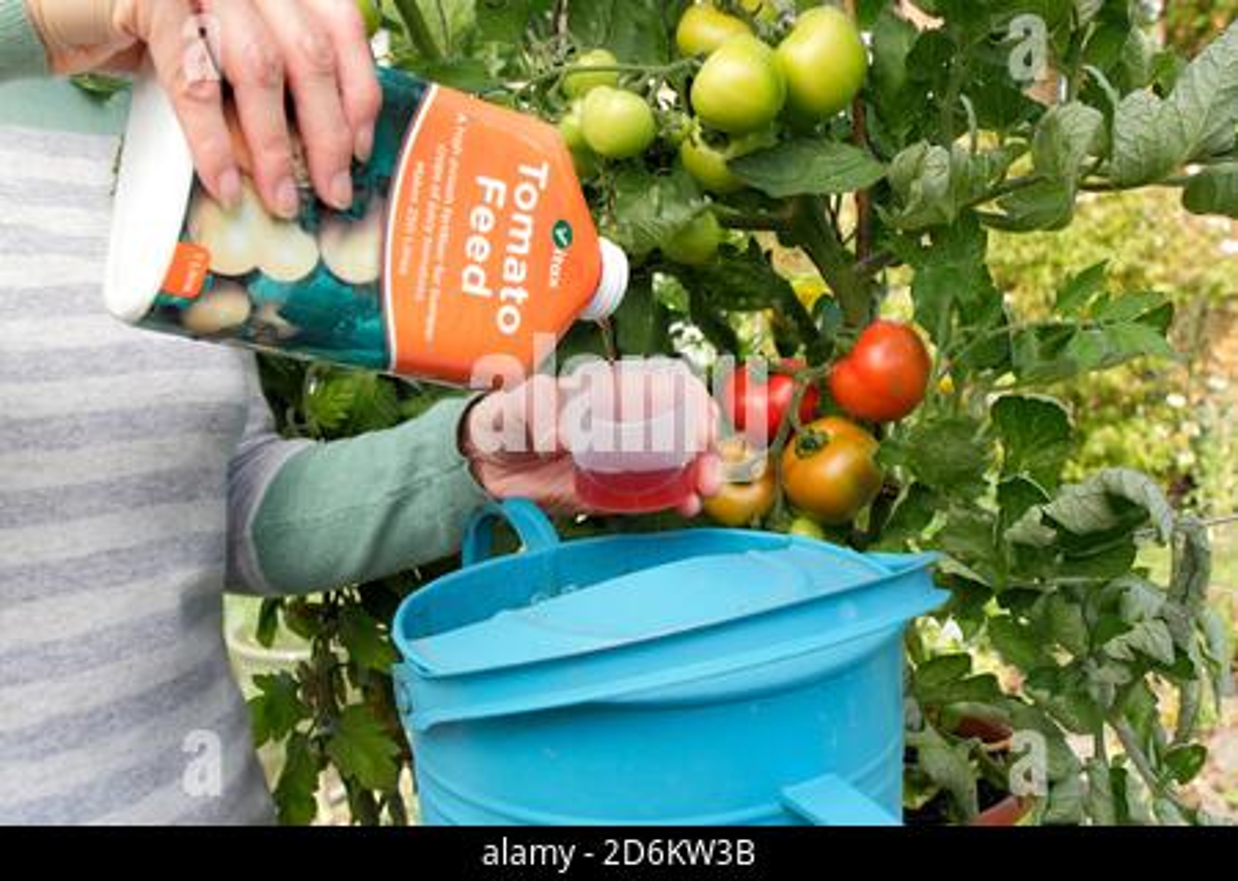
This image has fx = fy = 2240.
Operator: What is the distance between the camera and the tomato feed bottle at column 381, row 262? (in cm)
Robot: 106.5 centimeters
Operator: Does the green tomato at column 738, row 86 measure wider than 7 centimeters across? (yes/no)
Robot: No
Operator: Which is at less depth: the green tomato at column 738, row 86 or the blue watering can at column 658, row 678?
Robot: The blue watering can
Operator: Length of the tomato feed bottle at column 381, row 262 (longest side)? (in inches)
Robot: 9.6 inches
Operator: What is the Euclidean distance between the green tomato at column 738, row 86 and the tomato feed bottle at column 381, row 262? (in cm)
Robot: 21.0 centimeters
